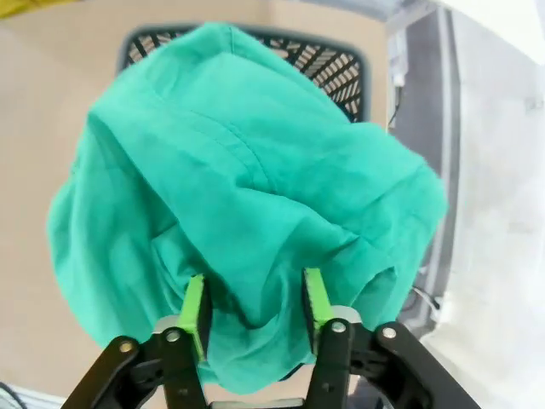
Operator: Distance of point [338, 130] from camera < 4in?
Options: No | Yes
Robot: No
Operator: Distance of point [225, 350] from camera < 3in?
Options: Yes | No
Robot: No
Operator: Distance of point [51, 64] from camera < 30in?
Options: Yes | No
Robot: Yes
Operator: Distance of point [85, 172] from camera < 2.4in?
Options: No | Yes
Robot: No
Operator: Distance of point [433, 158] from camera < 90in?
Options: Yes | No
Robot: Yes
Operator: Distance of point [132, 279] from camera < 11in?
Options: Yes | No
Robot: Yes
